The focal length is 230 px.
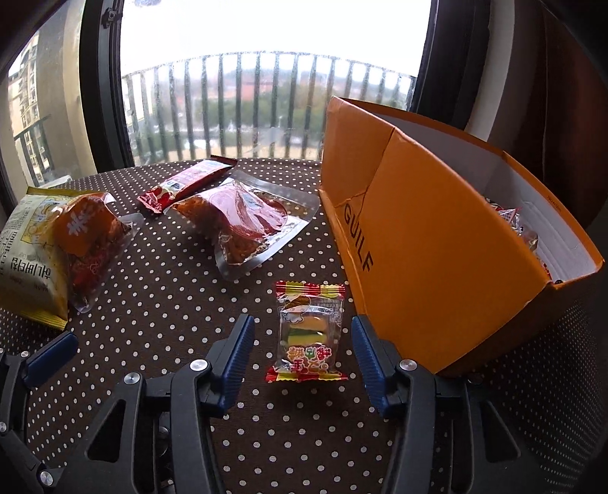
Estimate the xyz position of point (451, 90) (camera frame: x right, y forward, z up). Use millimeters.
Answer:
(312, 331, 362)

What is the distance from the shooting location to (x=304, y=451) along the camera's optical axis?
0.10m

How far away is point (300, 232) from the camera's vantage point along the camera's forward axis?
0.21m

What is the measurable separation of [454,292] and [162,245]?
0.21 meters

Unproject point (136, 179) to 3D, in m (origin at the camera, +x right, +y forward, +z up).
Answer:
(-0.242, 0.262, 0.116)

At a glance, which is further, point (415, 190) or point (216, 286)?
point (216, 286)

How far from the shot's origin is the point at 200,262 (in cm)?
17.6

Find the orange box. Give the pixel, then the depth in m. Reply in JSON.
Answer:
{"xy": [437, 243], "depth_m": 0.080}

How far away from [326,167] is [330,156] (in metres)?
0.02

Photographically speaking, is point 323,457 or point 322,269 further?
point 322,269

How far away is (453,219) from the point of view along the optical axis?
0.07 meters

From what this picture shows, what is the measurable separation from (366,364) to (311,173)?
259 mm

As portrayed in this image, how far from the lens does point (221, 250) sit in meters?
0.17

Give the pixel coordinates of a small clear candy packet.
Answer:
(309, 334)

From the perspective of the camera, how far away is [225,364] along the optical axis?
0.08 metres

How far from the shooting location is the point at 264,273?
177mm

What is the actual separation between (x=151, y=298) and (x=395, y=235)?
168mm

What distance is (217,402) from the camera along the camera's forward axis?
64mm

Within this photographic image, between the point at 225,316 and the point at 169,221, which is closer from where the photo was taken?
the point at 225,316
